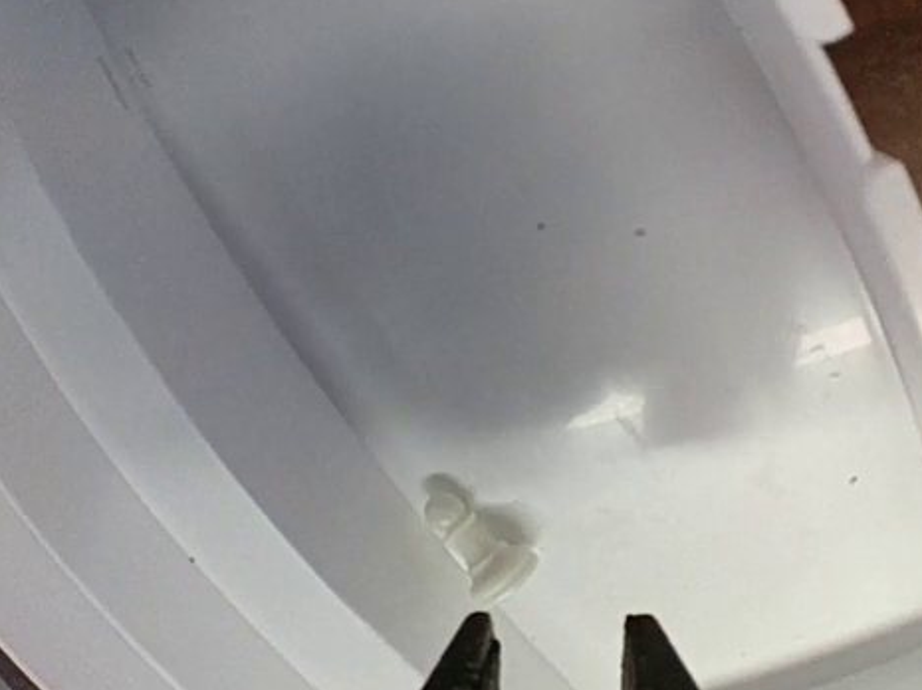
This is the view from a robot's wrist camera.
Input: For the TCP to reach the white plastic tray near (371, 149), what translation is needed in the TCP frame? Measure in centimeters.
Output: left by 3.2, up by 6.5, forward by 4.3
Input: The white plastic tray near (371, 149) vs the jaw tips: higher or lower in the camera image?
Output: higher
